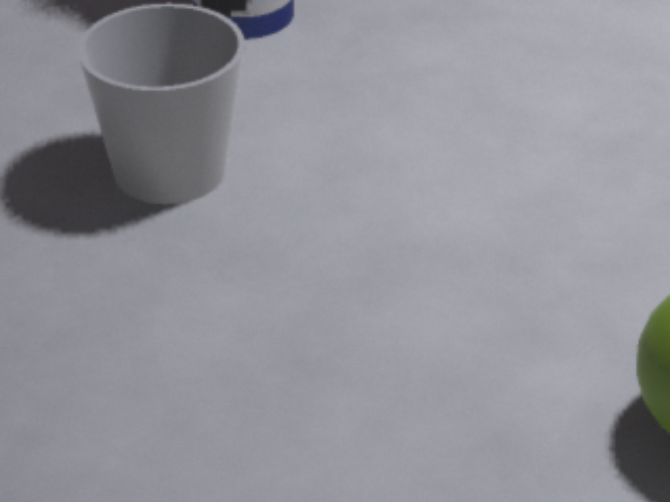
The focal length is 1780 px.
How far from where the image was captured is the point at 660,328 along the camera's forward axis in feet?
2.406

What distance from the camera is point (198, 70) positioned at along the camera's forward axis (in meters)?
0.916

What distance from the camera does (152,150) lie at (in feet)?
2.857

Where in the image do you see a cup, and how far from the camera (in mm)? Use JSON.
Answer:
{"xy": [164, 122], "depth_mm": 857}

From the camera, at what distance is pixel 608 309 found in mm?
831

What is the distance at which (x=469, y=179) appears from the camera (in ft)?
2.997

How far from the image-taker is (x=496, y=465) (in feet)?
2.468
